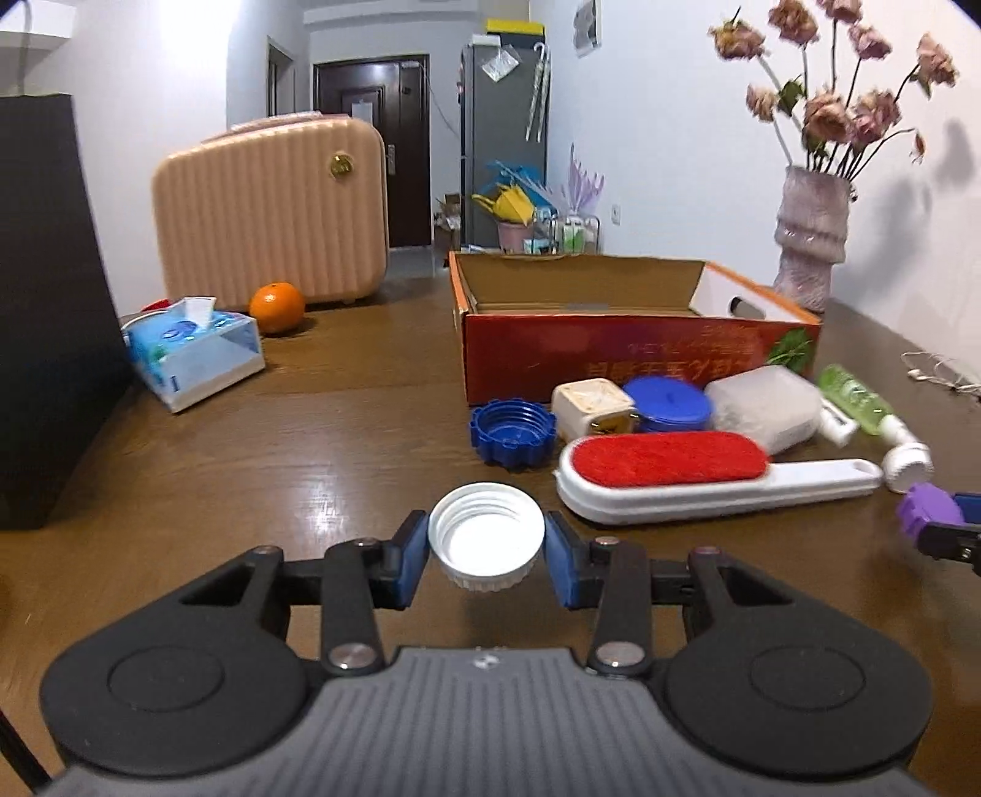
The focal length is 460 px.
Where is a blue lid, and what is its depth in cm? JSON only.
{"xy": [512, 430], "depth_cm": 29.2}
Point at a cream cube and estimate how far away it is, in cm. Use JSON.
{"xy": [592, 402], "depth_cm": 28.3}
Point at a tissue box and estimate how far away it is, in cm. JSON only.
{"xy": [194, 350], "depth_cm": 32.6}
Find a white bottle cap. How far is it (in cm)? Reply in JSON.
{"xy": [486, 540], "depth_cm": 13.8}
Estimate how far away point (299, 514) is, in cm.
23.8
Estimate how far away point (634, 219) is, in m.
1.703
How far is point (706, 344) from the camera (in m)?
0.333
